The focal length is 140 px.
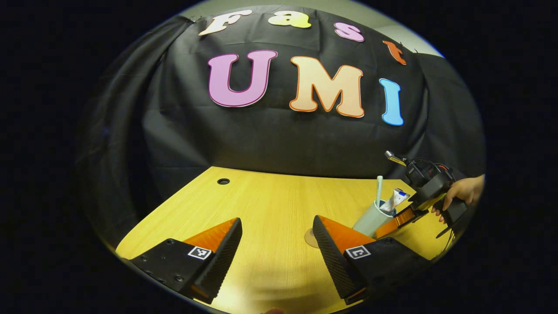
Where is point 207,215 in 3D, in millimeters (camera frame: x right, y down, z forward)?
(-213, 186, 337)

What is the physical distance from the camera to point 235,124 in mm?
551

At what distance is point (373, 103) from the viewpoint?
1.672 ft

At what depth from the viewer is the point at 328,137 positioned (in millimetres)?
584

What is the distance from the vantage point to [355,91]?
0.493 meters

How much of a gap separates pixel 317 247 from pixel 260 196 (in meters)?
0.281

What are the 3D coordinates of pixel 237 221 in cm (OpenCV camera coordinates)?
(-4.5, 7.3, 12.8)

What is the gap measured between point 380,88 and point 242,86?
66.4 cm

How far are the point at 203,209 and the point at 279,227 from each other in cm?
23.8

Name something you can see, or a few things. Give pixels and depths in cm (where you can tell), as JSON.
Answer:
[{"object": "pale blue cup", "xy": [369, 218]}, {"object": "white toothpaste tube", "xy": [397, 198]}, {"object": "yellow wooden table", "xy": [270, 196], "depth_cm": 48.6}, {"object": "round brown coaster", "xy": [309, 239], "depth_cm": 28.9}, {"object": "light green toothbrush", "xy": [379, 189]}]

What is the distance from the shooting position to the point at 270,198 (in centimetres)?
47.4

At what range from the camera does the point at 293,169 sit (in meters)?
0.645

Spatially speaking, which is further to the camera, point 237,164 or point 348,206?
point 237,164

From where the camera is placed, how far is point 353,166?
2.104ft

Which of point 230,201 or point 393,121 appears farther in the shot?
point 393,121

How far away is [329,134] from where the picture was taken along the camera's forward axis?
0.579m

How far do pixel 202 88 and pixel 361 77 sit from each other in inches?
28.44
